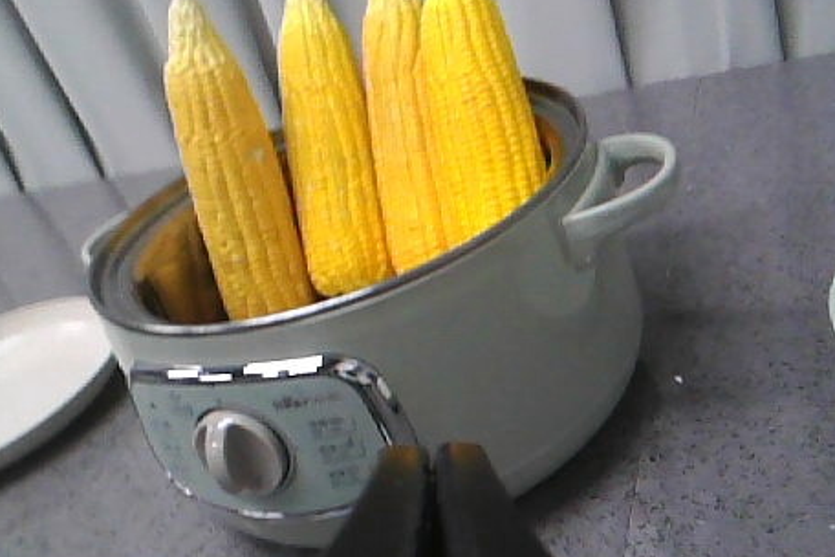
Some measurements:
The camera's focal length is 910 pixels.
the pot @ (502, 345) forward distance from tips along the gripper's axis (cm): 21.0
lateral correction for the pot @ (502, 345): right
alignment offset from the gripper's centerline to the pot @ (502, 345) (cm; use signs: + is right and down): 3.0, 7.3
